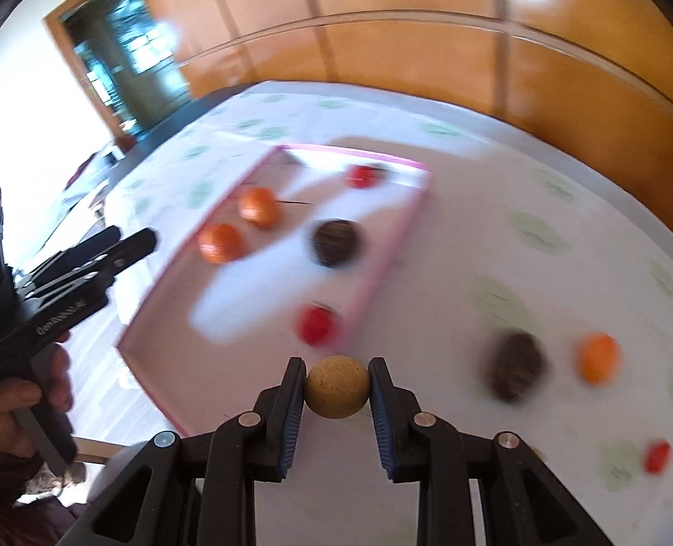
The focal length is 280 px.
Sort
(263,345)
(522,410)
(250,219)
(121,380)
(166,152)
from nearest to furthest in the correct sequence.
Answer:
(522,410)
(263,345)
(250,219)
(166,152)
(121,380)

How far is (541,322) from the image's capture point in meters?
0.175

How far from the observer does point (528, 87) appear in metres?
0.264

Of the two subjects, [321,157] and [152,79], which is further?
[152,79]

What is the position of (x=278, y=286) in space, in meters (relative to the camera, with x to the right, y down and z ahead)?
(-0.048, 0.011, 0.234)

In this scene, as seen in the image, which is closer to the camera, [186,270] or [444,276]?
[444,276]

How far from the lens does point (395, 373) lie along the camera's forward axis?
18.1 cm

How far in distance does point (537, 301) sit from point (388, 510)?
188 millimetres

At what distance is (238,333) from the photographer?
217 mm

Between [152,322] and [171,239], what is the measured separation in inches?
4.95

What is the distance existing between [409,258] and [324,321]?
0.092 m

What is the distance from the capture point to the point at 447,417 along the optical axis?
0.157 meters

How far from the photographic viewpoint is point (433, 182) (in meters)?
0.273

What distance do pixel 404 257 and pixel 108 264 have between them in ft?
0.707

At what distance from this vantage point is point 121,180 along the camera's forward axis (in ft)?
1.832

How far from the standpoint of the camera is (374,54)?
1.345 ft

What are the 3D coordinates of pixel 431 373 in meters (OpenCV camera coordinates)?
(0.064, 0.068, 0.176)

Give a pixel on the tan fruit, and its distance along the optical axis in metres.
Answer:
(338, 386), 0.102 metres

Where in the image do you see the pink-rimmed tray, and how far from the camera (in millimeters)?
(391, 250), 208 millimeters
